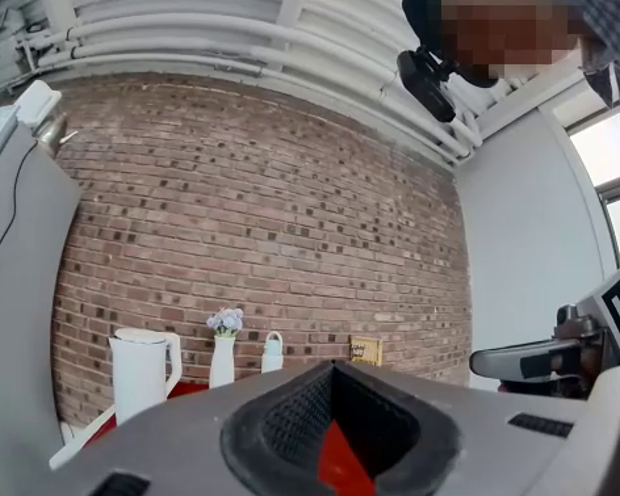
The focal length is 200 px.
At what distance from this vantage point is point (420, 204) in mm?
1372

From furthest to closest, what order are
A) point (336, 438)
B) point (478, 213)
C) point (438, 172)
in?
point (438, 172) > point (478, 213) > point (336, 438)

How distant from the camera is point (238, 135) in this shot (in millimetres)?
1035

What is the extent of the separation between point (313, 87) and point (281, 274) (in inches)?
48.35

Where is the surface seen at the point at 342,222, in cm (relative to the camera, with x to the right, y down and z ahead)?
(17.9, -14.5, 109.8)

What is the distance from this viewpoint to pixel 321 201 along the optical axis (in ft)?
3.570

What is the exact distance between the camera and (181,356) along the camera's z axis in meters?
0.690

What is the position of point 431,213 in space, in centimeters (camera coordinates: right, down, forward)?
(94.6, -29.0, 139.1)

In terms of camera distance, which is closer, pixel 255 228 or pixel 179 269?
pixel 179 269

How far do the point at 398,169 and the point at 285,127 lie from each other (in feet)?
2.843

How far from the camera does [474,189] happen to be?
1.464m

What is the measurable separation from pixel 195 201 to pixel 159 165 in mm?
294

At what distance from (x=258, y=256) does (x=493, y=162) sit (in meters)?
2.060

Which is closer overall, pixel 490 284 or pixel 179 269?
pixel 179 269

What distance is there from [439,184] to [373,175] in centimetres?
76.7

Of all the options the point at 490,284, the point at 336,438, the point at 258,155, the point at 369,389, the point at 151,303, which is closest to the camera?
the point at 369,389

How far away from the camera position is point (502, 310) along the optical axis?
3.515 ft

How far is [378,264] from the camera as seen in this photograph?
110.5 centimetres

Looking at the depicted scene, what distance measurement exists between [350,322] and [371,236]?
0.510m

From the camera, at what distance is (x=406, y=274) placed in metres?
1.156

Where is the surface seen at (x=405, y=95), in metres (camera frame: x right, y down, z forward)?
(0.654, -1.124, 1.157)

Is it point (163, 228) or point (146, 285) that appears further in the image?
point (163, 228)

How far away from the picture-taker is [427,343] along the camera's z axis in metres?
1.078
